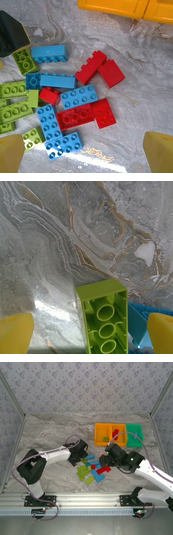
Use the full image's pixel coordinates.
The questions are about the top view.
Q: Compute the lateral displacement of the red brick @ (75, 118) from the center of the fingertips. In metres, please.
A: 0.013 meters left
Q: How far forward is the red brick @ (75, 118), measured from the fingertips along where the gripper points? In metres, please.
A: roughly 0.133 meters
